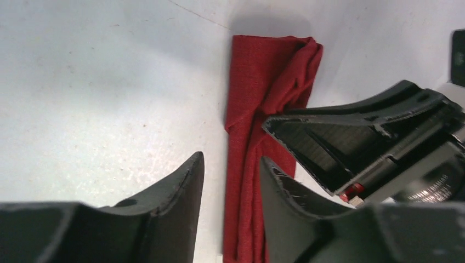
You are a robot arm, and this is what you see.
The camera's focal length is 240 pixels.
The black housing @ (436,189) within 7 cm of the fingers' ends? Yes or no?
no
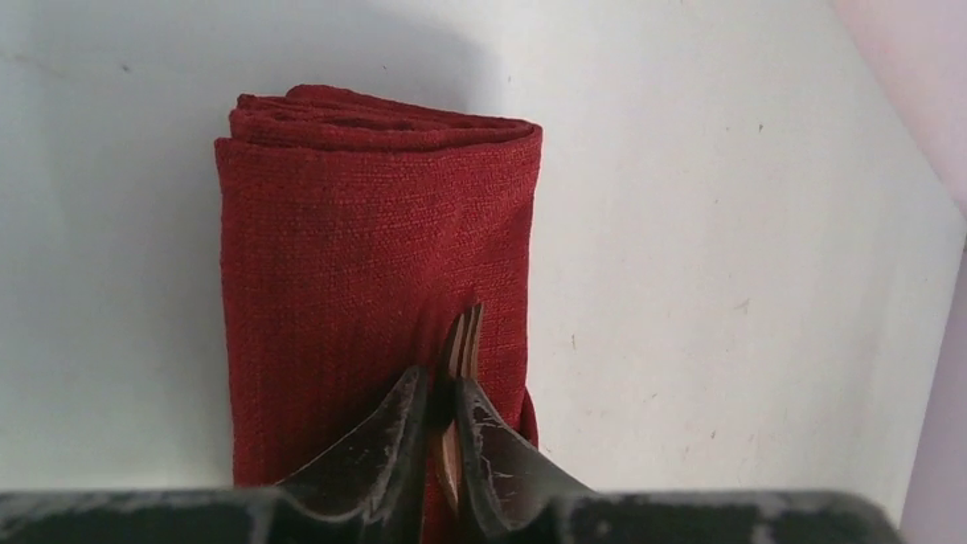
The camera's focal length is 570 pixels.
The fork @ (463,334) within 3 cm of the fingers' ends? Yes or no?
yes
